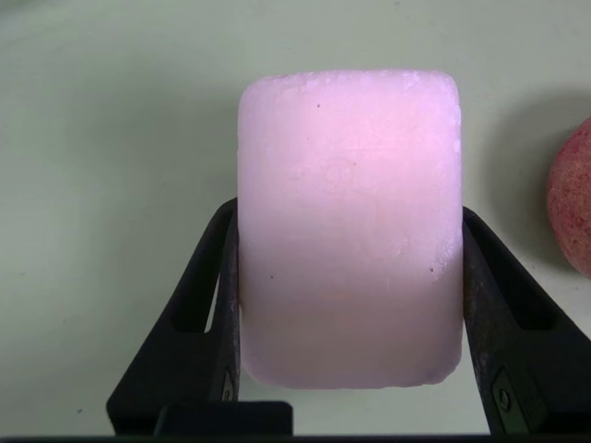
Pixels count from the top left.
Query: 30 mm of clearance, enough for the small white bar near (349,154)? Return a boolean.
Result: false
